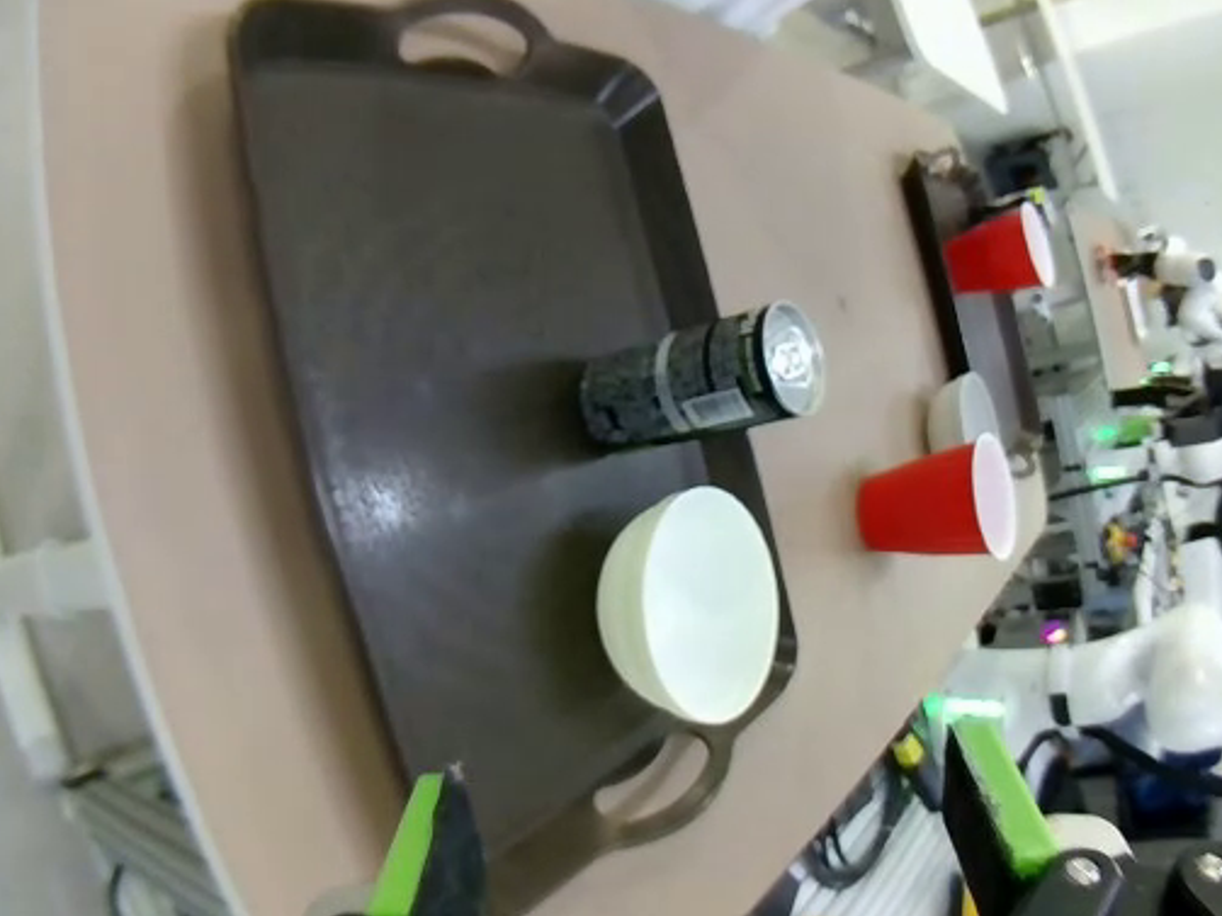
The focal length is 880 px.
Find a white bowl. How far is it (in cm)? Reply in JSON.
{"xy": [688, 584], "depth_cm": 40.4}
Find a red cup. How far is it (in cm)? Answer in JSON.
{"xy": [948, 501], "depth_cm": 63.1}
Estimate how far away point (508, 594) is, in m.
0.38
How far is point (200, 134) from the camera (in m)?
0.29
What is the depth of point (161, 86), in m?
0.28
